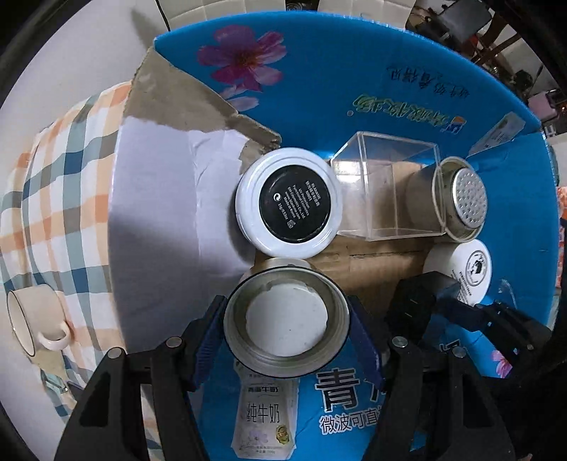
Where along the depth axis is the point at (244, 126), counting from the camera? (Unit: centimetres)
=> It's 12.9 cm away.
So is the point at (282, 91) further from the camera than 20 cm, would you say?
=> No.
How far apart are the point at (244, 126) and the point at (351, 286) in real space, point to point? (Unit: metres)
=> It's about 0.148 m.
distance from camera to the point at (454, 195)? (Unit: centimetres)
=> About 11.5 cm.
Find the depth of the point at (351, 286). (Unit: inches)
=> 6.8 in, roughly.
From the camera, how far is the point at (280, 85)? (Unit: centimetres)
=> Roughly 10.2 cm from the viewpoint.
